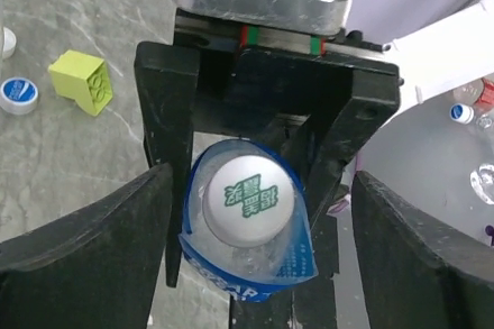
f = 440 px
Judging sizes from this photo as if everything were the same distance away, would you overestimate or underestimate the size of the cap at (249, 197) relative to the yellow-green block at (80, 75)?
=> overestimate
If sunlight bounced off a mirror at the yellow-green block at (80, 75) and landed on the cap at (249, 197), which way in the frame would the reflected light travel, right or left?
=> right
Ranked by vertical place in the image, with rank 1 nearest the top edge, which of the yellow-green block at (80, 75) or the cap at (249, 197) has the higher-numbered rank?
=> the cap
Tap the cap at (249, 197) on its side farthest from the yellow-green block at (80, 75). Does it scoot right or left as the camera sees it?
=> left
